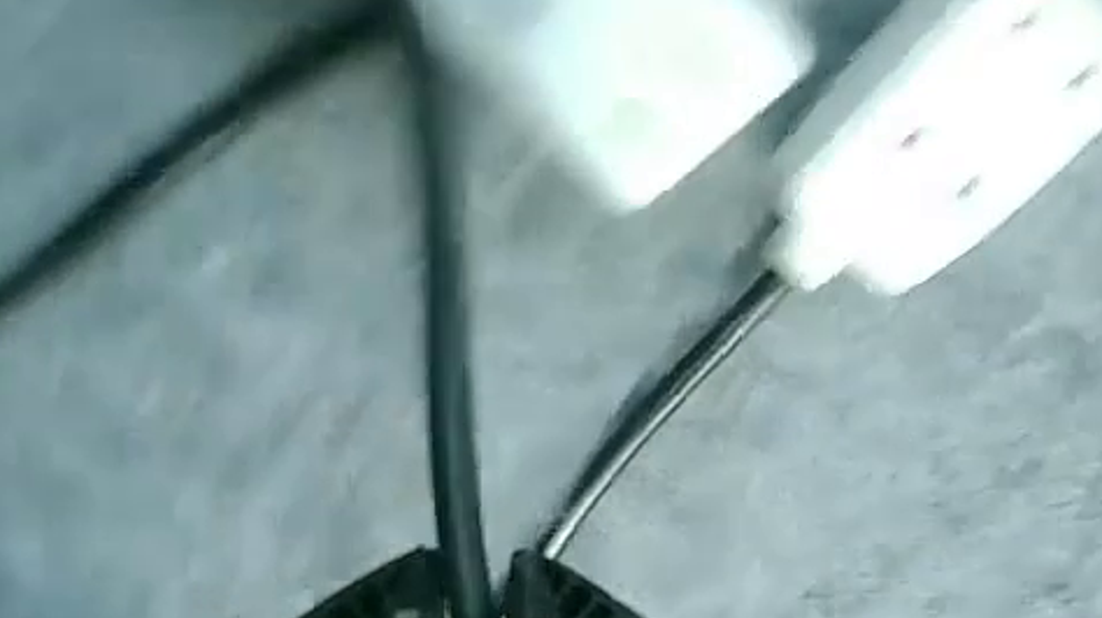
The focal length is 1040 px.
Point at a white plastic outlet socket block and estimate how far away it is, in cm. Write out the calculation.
Position in the image: (1003, 68)
Edges: (866, 52), (1019, 205)
Span in the image = sqrt((1019 - 866)^2 + (205 - 52)^2) = 216 px
True span ≈ 3.4 cm
Depth = focal length * true span / span in the image = 1040 * 3.4 / 216 = 16.4 cm
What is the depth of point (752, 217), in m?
0.179
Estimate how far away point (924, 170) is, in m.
0.161
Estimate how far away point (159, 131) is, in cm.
17.2
